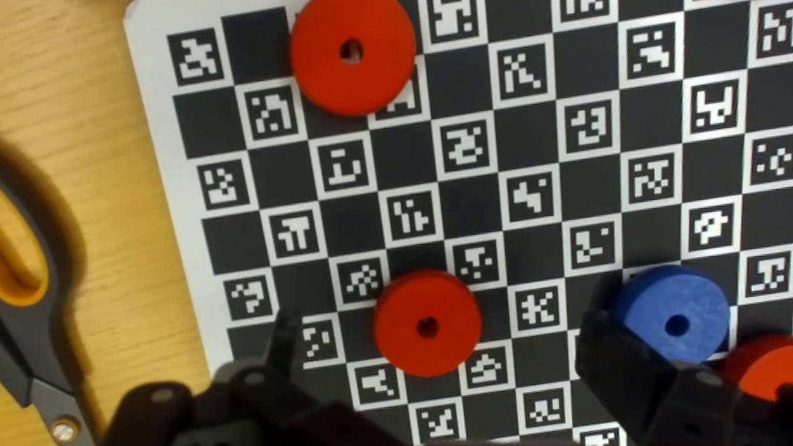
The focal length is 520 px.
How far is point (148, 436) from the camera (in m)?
0.095
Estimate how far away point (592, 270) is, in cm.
17.9
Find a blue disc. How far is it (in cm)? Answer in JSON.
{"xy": [680, 303], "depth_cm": 17.2}
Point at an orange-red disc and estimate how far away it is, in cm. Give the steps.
Pixel: (402, 313)
Opposite edges: (373, 323), (481, 323)
Apparent size = 481 - 373 = 108 px
Physical size ≈ 3.6 cm
Depth = focal length · physical size / apparent size = 520 · 3.6 / 108 = 17.3 cm
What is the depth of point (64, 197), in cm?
18.3
